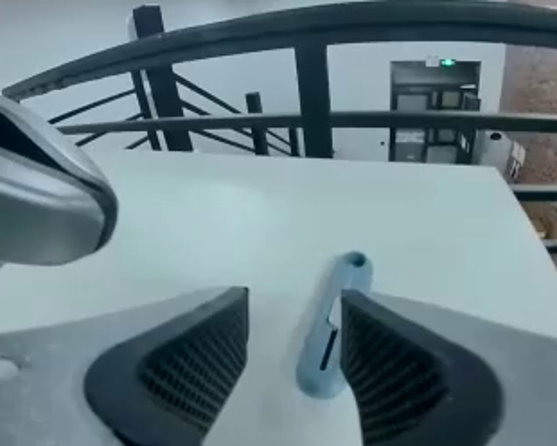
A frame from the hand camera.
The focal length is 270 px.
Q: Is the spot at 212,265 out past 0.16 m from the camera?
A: Yep.
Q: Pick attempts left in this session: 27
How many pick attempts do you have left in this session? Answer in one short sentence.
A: I have 27 pick attempts left in this session.
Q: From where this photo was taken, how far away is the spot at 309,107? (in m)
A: 0.541 m.
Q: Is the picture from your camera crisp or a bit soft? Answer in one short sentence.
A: The picture is a bit soft and hazy, with little fine detail.
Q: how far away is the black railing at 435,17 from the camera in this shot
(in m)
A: 0.341 m.
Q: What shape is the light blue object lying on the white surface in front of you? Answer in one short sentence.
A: It is long and narrow with rounded ends.
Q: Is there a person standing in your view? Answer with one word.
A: No
